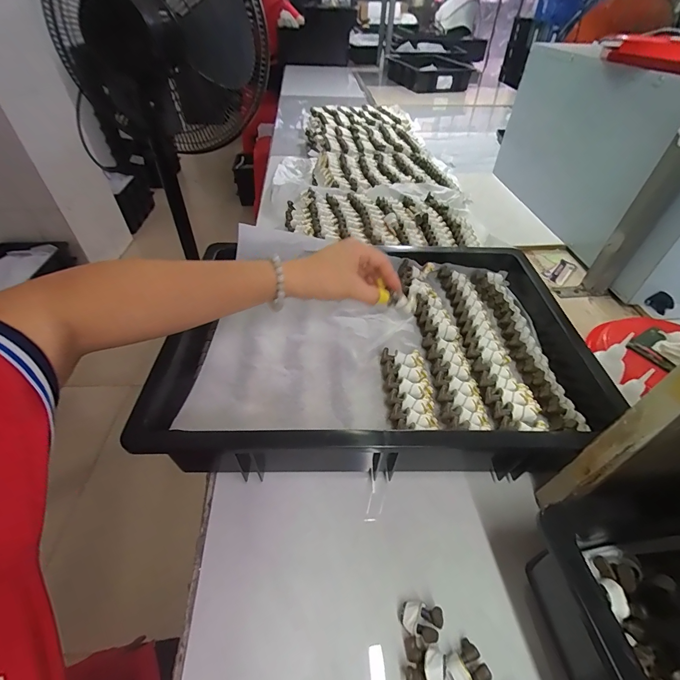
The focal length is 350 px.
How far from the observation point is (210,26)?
657 mm

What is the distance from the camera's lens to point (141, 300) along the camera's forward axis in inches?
12.22

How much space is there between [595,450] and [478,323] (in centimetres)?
19.3

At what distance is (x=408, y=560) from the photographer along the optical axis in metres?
0.309

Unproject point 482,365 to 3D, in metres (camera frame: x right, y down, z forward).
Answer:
(0.155, 0.028, 0.377)

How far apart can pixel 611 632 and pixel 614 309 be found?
0.525 meters

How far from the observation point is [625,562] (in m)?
0.265

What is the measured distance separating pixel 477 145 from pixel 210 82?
0.734 metres

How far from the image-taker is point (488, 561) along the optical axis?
0.313m

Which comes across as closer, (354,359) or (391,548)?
(391,548)

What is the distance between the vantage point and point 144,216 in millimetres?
2423

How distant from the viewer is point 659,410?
21.8 centimetres

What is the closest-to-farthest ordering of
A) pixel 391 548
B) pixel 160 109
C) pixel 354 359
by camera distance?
1. pixel 391 548
2. pixel 354 359
3. pixel 160 109

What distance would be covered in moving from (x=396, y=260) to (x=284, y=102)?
1.940 m

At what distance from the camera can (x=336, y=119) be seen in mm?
1121

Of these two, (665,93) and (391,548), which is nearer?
(391,548)

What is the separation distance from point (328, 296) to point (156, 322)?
166mm

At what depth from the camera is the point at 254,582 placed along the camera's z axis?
301 mm

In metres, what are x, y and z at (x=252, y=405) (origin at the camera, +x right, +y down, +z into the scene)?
(-0.090, 0.067, 0.356)

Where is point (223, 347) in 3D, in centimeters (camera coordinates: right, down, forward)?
(-13.6, 0.9, 40.5)

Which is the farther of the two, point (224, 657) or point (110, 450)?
point (110, 450)

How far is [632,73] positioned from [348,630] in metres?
0.841

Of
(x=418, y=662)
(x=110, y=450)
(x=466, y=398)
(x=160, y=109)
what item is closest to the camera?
(x=418, y=662)
